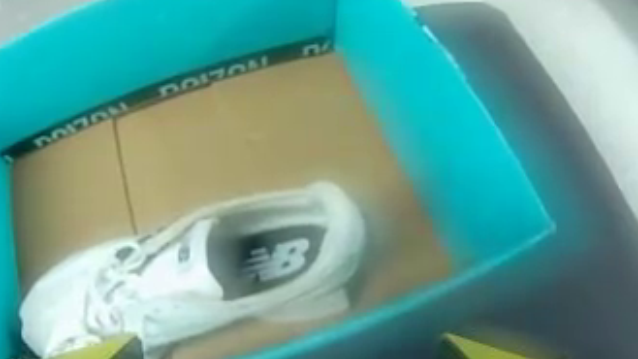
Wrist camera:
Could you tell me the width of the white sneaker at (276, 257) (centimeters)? 7.4
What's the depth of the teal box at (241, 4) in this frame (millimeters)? 334
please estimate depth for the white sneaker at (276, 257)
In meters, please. 0.295
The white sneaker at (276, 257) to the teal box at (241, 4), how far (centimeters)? 21.9
